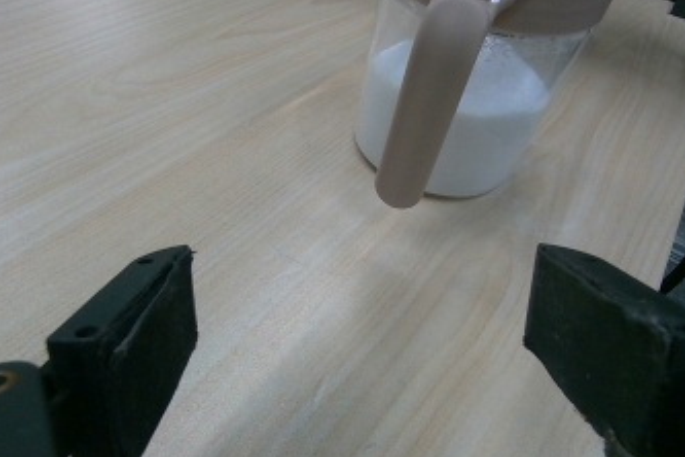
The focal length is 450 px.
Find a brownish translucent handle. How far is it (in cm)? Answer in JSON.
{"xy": [455, 23], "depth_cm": 11.9}
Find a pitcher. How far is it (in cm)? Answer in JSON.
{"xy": [449, 118], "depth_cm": 13.6}
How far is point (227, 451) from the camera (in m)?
0.123
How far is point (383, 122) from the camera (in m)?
0.187
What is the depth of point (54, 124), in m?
0.201
